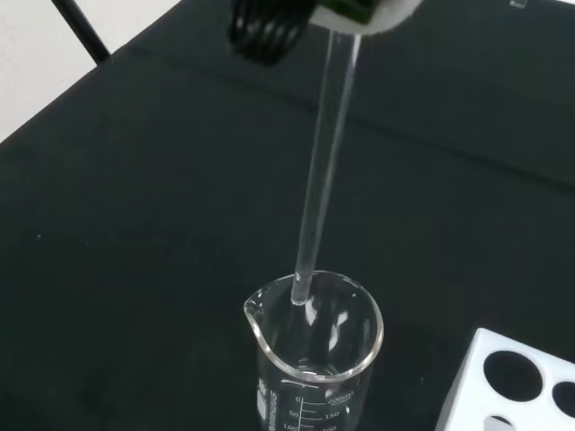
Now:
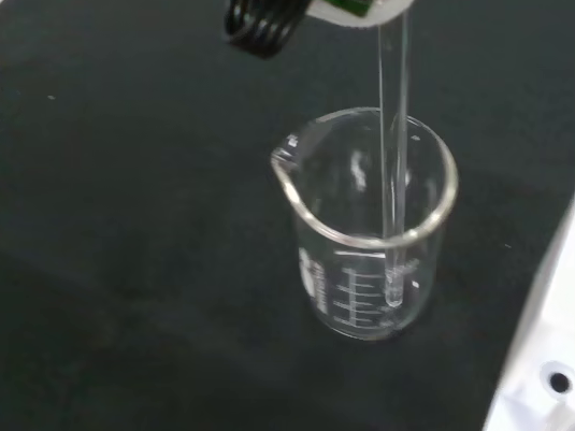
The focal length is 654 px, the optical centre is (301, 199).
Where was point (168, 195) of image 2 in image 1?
[140, 326]
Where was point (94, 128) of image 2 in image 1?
[76, 265]
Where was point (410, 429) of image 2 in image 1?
out of view
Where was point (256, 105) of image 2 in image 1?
[218, 251]
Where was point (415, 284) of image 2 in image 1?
[347, 410]
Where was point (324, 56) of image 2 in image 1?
[275, 213]
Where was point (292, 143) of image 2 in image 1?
[259, 295]
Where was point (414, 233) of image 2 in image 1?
[351, 371]
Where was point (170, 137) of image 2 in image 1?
[143, 275]
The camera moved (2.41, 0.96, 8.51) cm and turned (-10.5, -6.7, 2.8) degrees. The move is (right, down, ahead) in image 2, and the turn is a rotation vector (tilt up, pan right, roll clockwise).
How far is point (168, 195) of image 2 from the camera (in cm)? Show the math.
In image 1: (140, 326)
Lens distortion: small
Without the rotation = (140, 326) rotated by (10.5, 6.7, -2.8) degrees = (225, 209)
Shift in x = 225 - 168 = 57 px
Pixels from centre = 225 - 301 = -76 px
Depth = (focal length * move right - pixels from centre * move ahead) / shift = (654 * 2.41 - (-76) * 8.51) / 57 = (1576.14 - (-646.76)) / 57 = 2222.9 / 57 = 39.0 cm
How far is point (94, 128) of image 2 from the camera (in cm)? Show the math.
In image 1: (76, 265)
Lens distortion: small
Without the rotation = (76, 265) rotated by (10.5, 6.7, -2.8) degrees = (160, 153)
Shift in x = 160 - 94 = 66 px
Pixels from centre = 160 - 301 = -141 px
Depth = (focal length * move right - pixels from centre * move ahead) / shift = (654 * 2.41 - (-141) * 8.51) / 66 = (1576.14 - (-1199.91)) / 66 = 2776.05 / 66 = 42.1 cm
